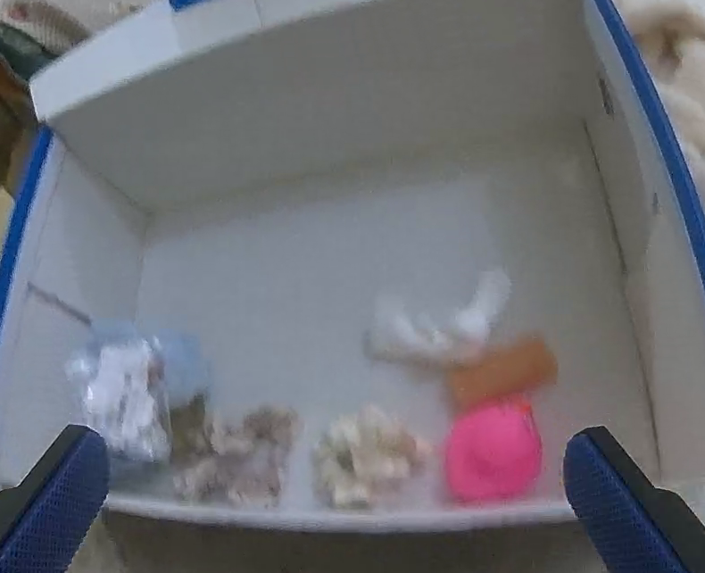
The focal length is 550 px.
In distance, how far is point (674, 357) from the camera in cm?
19.4

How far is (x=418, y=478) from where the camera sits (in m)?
0.258

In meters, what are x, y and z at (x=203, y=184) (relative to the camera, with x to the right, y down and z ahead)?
(-0.106, -0.073, 0.377)

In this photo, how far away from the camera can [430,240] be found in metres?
0.315

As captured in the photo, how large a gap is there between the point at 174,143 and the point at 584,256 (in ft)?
0.849

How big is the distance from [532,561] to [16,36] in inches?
26.96

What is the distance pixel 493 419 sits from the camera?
0.227 metres

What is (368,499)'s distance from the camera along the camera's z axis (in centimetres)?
24.5

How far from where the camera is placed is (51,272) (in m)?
0.303

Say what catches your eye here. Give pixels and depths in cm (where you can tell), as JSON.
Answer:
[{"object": "clear bag", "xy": [131, 381]}, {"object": "pink toy", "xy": [493, 452], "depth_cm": 22.6}]

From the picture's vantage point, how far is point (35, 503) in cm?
7.6

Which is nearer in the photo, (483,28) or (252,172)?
(483,28)

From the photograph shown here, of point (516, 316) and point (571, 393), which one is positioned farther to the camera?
point (516, 316)

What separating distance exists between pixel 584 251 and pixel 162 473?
0.272 m

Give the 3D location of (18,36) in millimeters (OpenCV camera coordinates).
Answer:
(-385, -288, 500)

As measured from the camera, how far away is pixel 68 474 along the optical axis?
8.8 centimetres

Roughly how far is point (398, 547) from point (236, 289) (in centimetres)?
19.0

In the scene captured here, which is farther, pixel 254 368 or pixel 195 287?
pixel 195 287
